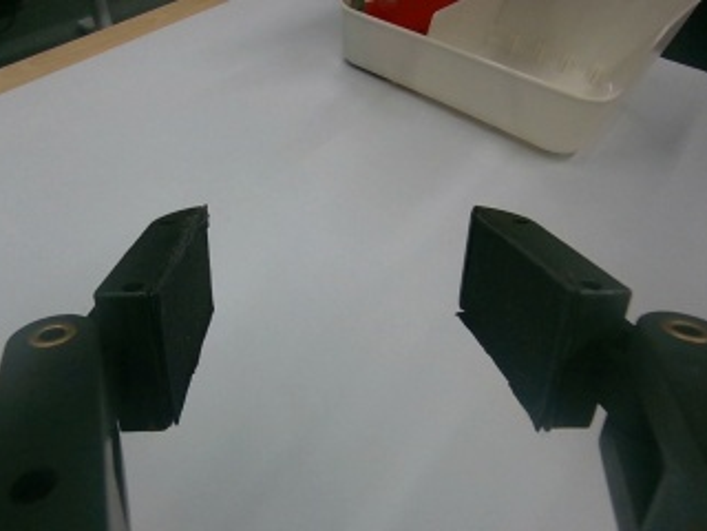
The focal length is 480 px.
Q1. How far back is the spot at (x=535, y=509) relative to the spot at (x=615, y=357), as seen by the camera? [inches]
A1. 4.9 inches

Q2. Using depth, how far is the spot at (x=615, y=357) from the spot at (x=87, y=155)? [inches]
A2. 13.0 inches

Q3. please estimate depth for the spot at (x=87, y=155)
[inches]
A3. 12.1 inches

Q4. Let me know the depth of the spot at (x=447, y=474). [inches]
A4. 8.2 inches

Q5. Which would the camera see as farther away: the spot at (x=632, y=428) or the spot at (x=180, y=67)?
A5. The spot at (x=180, y=67)

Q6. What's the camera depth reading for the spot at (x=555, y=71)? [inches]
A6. 17.1 inches

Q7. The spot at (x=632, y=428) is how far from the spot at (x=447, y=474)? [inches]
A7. 6.0 inches

